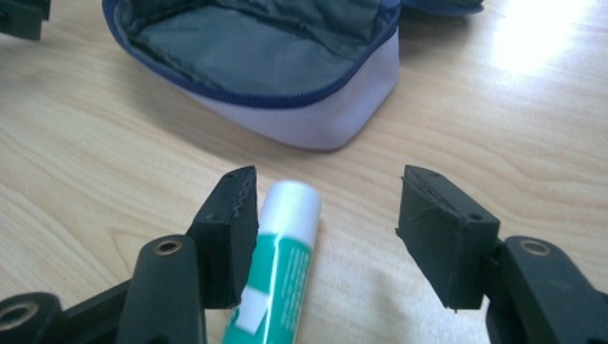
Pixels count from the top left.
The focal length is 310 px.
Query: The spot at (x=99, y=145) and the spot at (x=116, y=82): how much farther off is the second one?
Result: about 4.3 cm
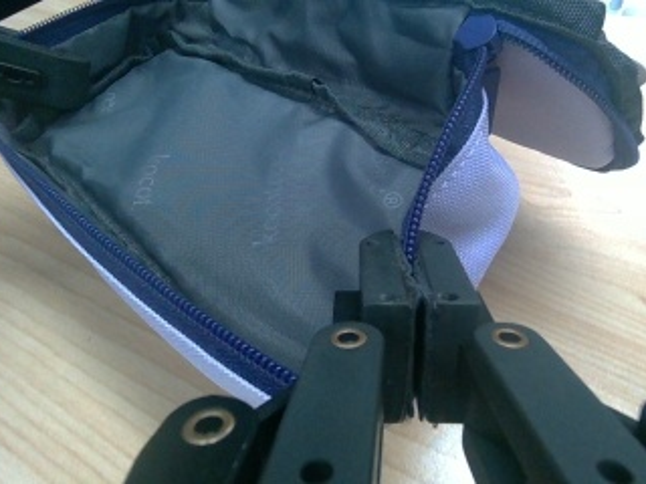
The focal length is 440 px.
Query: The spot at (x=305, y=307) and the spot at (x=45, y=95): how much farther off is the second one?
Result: about 8.1 cm
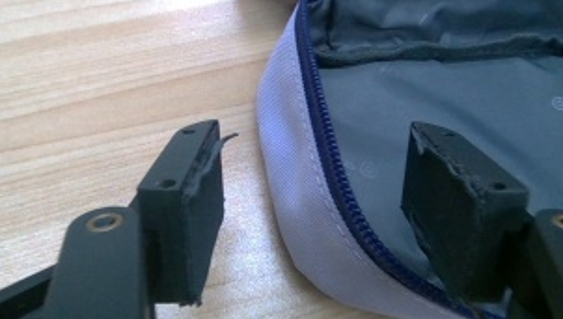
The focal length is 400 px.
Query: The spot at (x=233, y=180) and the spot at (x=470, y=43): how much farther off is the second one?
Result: about 2.9 cm
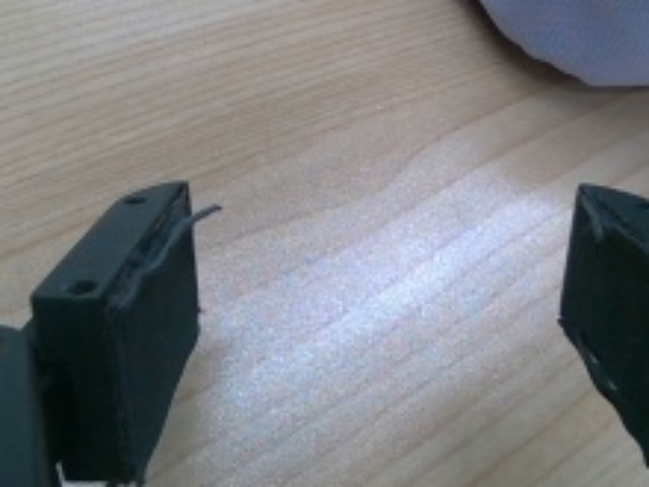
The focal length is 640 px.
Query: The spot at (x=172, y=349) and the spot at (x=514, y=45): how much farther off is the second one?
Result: about 8.1 cm
